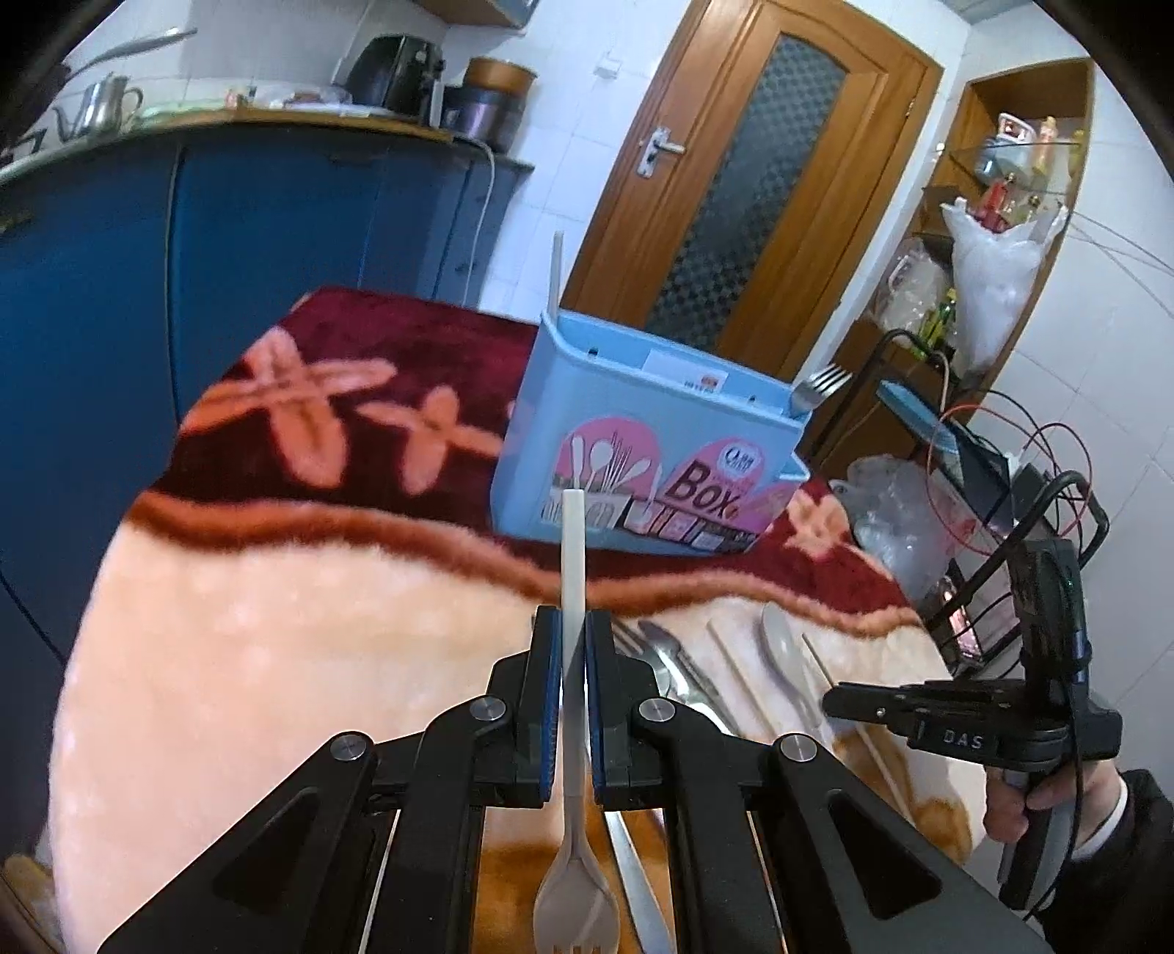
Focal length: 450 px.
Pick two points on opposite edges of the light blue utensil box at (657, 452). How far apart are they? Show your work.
Physical size: about 12.5 cm
Opposite edges: (630, 551), (688, 347)
Apparent size = sqrt((688 - 630)^2 + (551 - 347)^2) = 212 px
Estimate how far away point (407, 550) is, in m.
0.199
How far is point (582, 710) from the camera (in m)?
0.110
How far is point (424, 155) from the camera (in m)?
0.710
